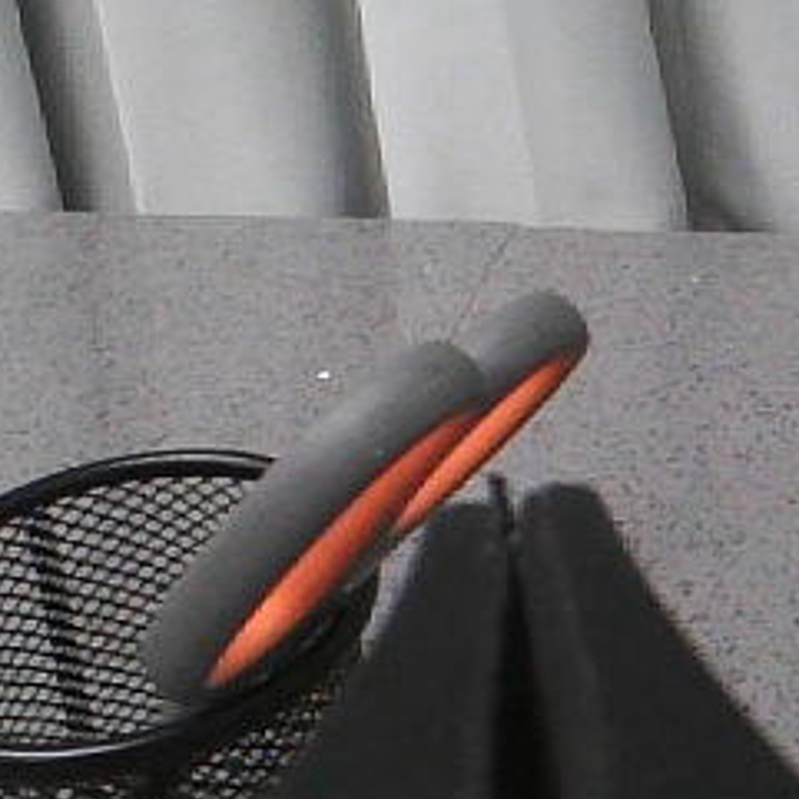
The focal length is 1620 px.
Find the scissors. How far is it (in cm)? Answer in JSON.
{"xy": [409, 435], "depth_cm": 20.0}
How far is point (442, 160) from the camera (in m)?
0.673
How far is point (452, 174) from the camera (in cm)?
67.3
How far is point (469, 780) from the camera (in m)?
0.077
